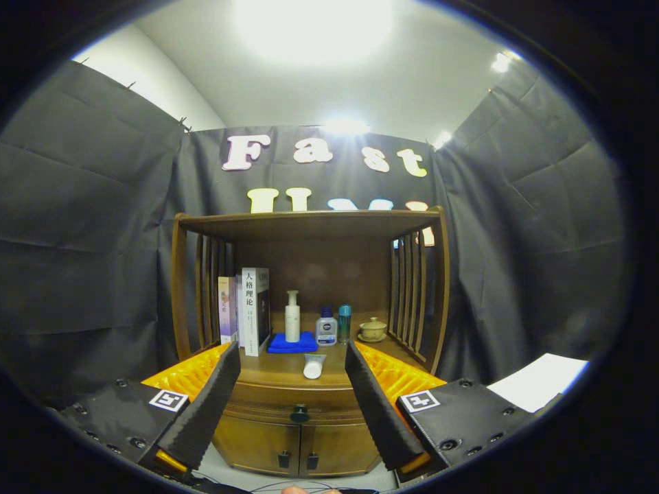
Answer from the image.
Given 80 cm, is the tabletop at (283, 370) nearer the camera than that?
Yep
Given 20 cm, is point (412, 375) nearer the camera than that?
Yep
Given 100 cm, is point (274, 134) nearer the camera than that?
Nope
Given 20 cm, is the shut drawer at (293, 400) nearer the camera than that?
Nope
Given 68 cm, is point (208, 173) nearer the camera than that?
Nope
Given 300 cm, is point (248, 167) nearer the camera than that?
Yep
